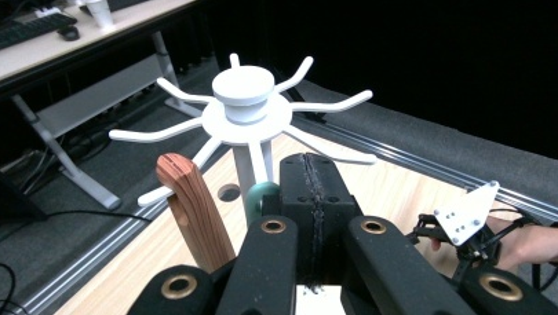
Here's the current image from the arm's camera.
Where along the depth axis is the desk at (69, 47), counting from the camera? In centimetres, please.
Around 101.4 cm.
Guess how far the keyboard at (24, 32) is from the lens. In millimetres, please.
Around 1112 mm.
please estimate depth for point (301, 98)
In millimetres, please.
I'd say 1778 mm.
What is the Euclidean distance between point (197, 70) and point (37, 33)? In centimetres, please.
My estimate is 138.5 cm.
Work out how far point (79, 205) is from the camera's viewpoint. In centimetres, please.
Roughly 150.5 cm from the viewpoint.
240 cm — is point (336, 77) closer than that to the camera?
Yes.
